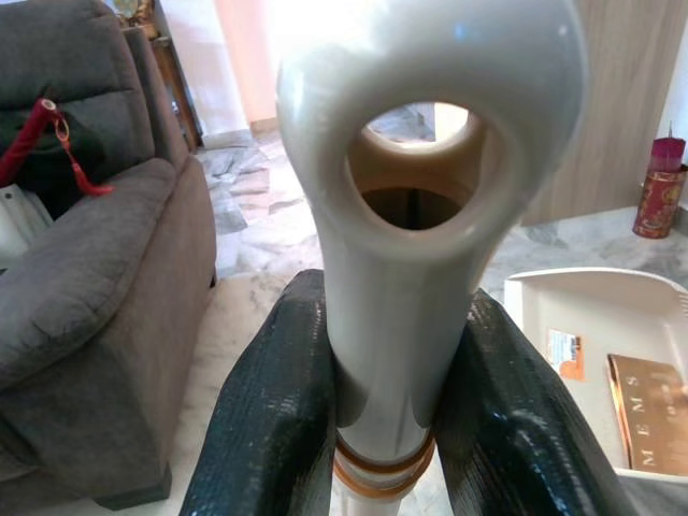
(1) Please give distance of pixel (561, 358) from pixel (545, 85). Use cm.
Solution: 65.4 centimetres
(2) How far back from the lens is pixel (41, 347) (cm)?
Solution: 62.3 centimetres
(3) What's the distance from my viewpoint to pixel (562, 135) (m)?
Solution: 0.080 metres
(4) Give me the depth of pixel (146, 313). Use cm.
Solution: 82.2 centimetres
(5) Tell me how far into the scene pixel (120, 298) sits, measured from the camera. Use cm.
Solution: 73.4 centimetres
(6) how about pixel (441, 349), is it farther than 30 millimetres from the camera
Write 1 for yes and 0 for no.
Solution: 1
